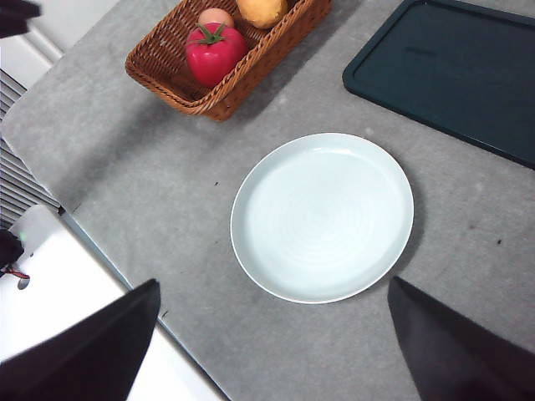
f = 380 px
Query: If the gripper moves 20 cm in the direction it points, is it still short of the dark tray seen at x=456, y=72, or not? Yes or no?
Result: yes
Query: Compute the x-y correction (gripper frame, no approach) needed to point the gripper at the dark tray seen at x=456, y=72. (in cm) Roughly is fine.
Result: 20 cm to the right / 5 cm up
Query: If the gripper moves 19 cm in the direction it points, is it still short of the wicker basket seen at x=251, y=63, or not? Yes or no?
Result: yes
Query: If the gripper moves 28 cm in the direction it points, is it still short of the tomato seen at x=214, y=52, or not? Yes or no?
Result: yes
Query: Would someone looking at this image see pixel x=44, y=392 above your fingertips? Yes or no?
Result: no
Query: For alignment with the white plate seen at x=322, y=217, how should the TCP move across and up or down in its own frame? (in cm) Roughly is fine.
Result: 5 cm to the right / 9 cm down
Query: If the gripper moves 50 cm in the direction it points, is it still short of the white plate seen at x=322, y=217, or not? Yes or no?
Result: no
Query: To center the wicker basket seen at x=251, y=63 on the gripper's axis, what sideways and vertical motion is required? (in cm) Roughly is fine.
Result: 3 cm to the left / 6 cm up
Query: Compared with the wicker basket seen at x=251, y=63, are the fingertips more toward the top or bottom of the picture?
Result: bottom
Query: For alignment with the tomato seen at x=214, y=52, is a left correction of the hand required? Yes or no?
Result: yes
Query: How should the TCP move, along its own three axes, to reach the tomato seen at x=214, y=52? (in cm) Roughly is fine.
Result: 7 cm to the left / 7 cm up / 39 cm forward
